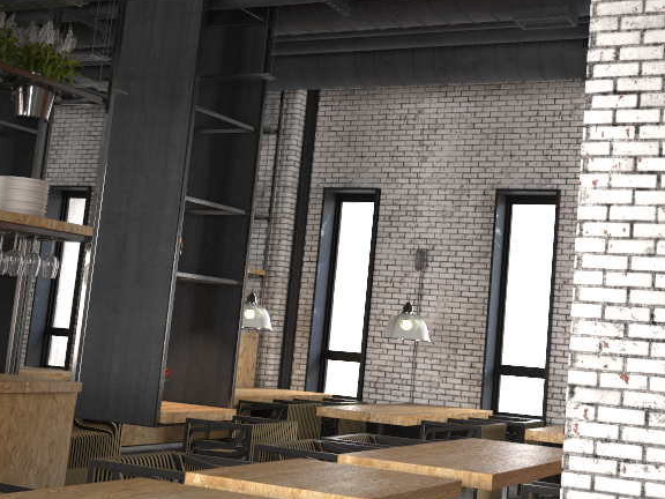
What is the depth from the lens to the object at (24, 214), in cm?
649.2
